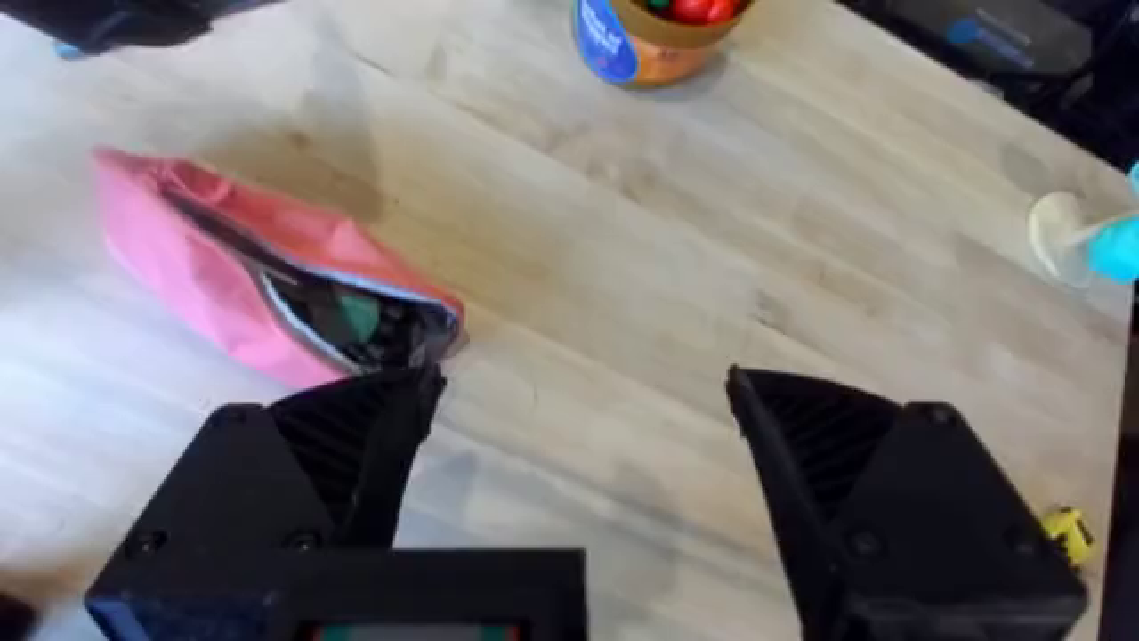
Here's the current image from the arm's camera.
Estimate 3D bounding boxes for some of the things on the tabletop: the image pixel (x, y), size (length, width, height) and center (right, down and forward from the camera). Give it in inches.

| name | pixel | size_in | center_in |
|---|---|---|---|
| pink pencil case | [299, 294] | [8.3, 3.7, 4.0] | [-6.9, -0.8, 15.6] |

